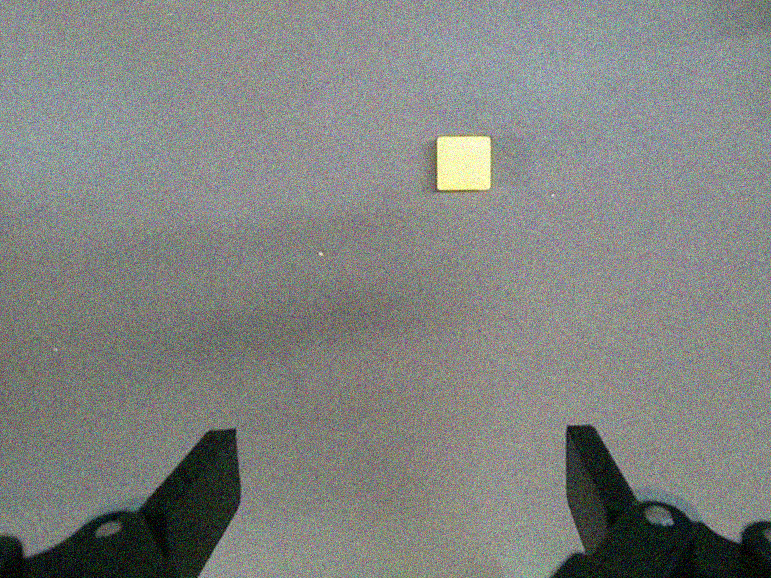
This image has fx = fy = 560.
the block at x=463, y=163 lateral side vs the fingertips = Right.
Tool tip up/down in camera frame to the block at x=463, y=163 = Up.
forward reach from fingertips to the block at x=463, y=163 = 0.37m.
